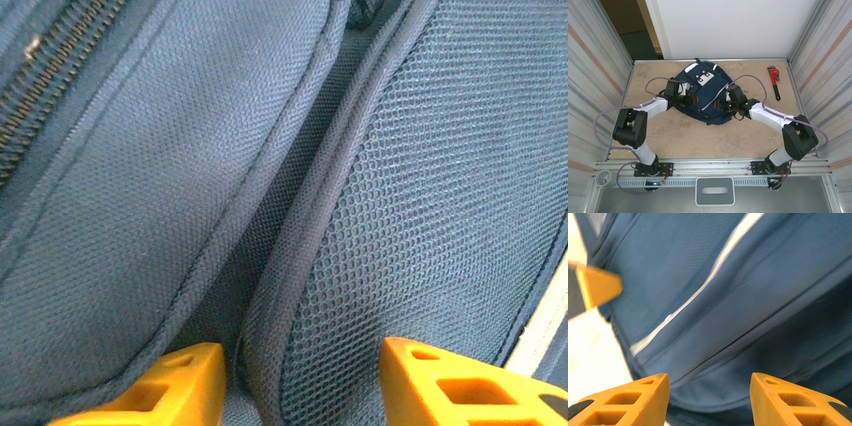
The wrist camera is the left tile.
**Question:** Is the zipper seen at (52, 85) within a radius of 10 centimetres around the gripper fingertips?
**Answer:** Yes.

